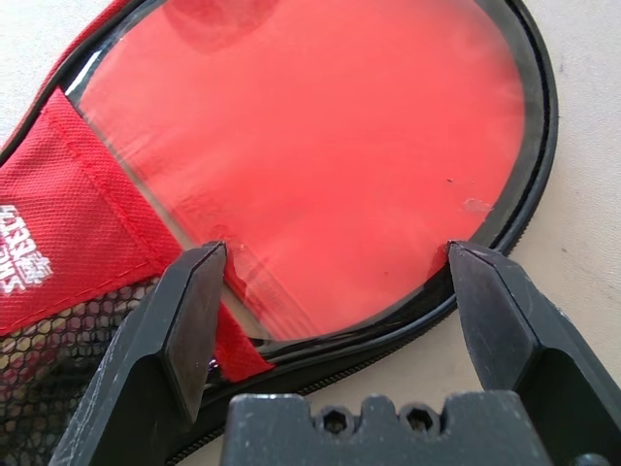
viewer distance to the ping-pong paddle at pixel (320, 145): 156 mm
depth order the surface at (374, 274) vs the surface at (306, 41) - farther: the surface at (306, 41)
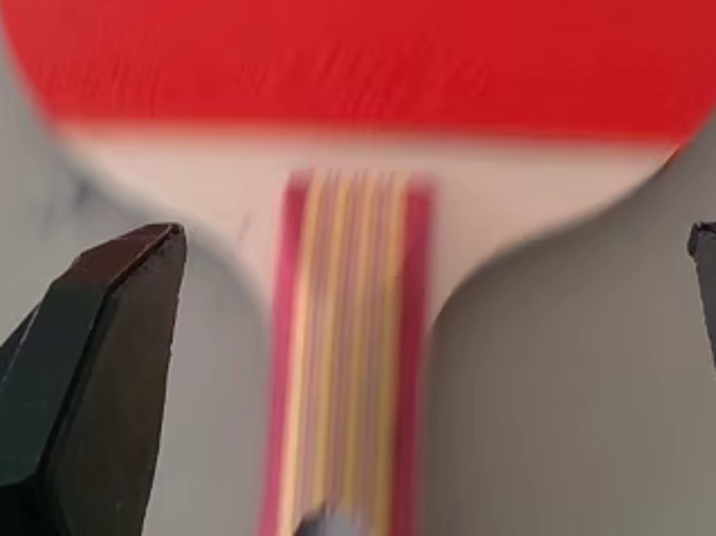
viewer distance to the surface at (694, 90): 144 mm
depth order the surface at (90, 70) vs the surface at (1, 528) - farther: the surface at (90, 70)
